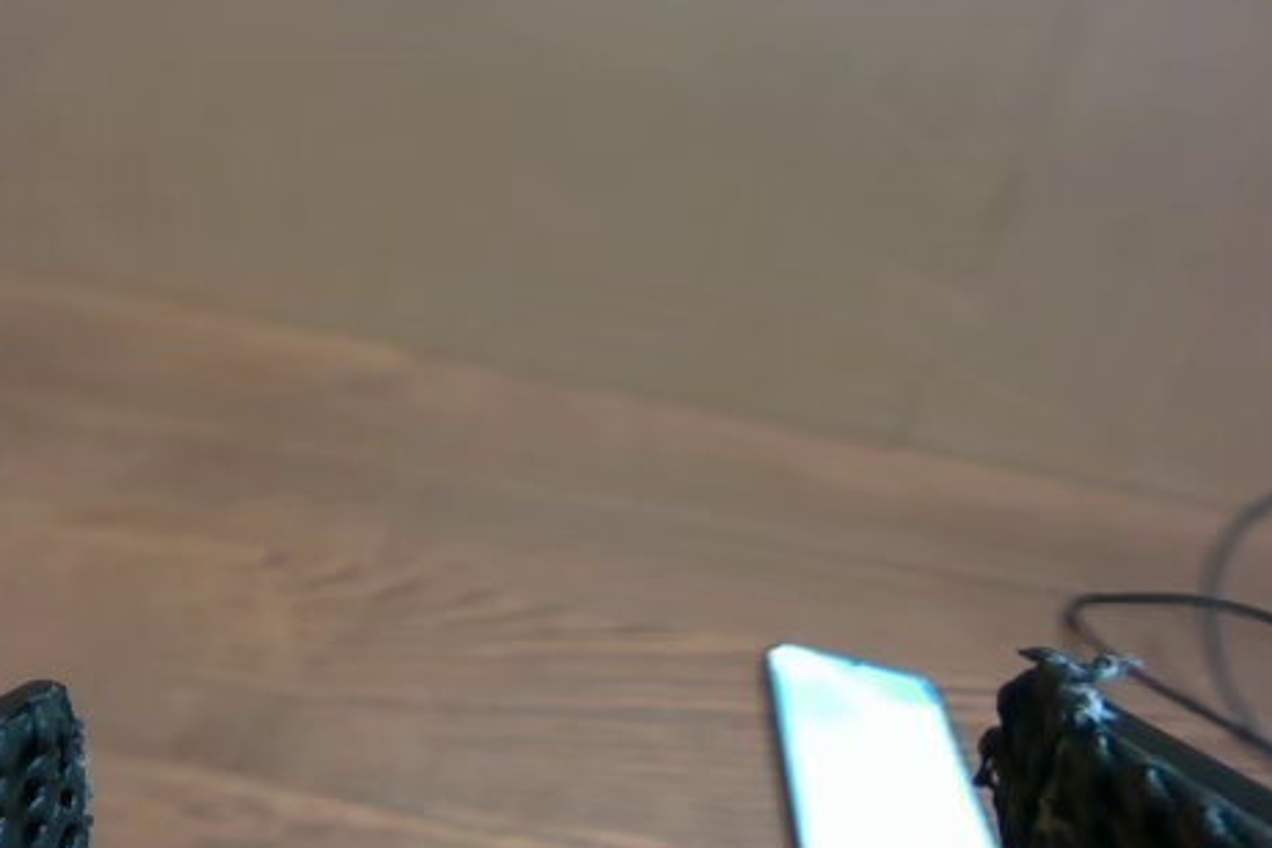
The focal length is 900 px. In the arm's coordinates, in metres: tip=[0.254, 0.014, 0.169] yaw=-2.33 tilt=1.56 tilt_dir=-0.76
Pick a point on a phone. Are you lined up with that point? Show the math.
Phone: pixel (893, 841)
Spot straight below the gripper: below the image
Offset right in the image ~ 0.180 m
Offset up in the image ~ 0.146 m
Image right, in the arm's axes = (cos(yaw), sin(yaw)) = (cos(-2.33), sin(-2.33)) = (-0.688, -0.725)
Image up, in the arm's axes = (-sin(yaw), cos(yaw)) = (0.725, -0.688)
Move = offset right * image right + offset up * image up = 0.180 * (-0.688, -0.725) + 0.146 * (0.725, -0.688) = (-0.018, -0.231) m
Target = tip + move = (0.254, 0.014) + (-0.018, -0.231) = (0.236, -0.217) m
Distance to move = sqrt((-0.018)**2 + (-0.231)**2) = 0.232 m
Lined up (within 0.02 m)? 0.232 >= 0.02, so no
